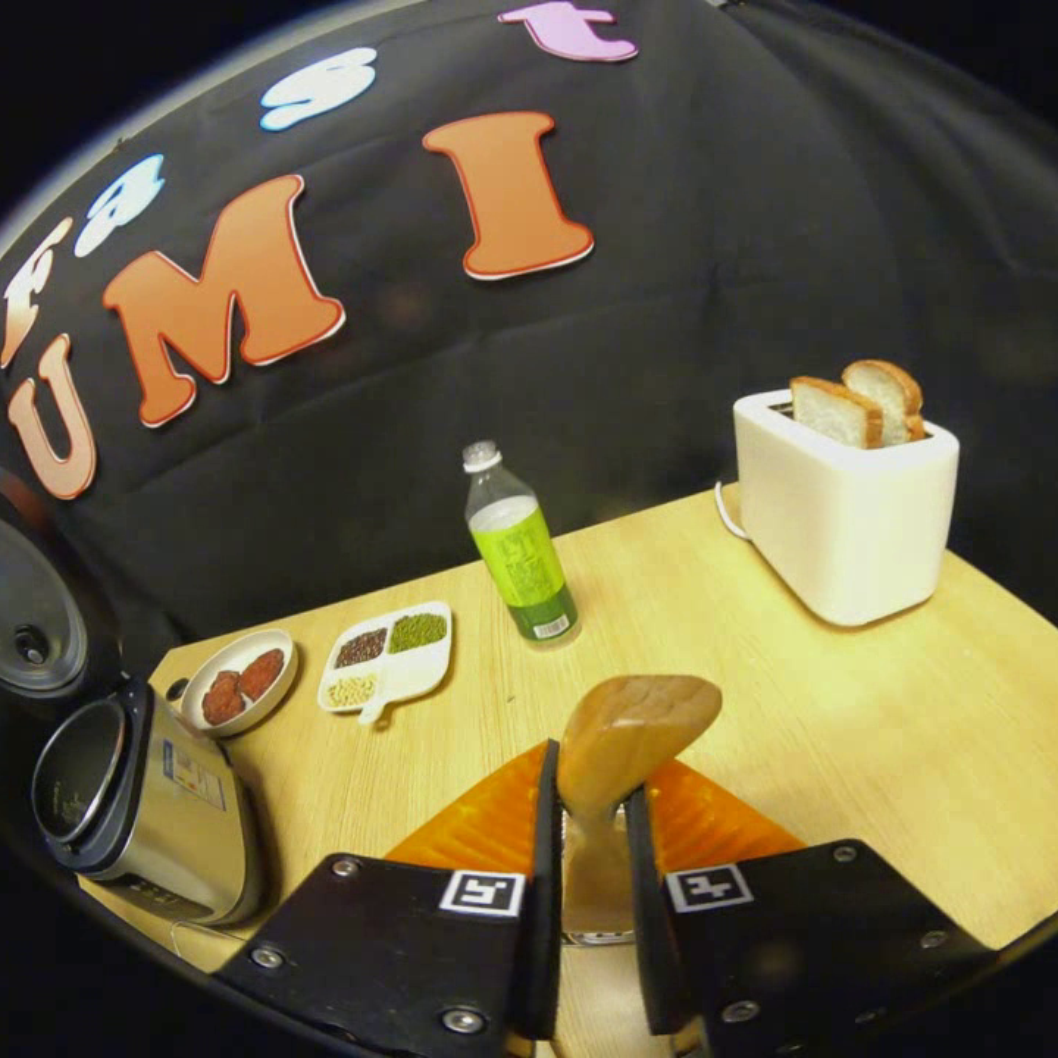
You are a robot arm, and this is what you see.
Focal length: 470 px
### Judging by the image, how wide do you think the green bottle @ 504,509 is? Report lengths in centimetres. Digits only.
5.8

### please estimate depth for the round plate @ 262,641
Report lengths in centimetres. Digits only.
53.4

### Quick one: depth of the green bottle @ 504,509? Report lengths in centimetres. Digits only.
35.9

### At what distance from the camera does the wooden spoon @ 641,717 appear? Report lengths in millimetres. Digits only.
94

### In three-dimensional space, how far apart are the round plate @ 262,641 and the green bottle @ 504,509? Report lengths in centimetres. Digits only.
45.9

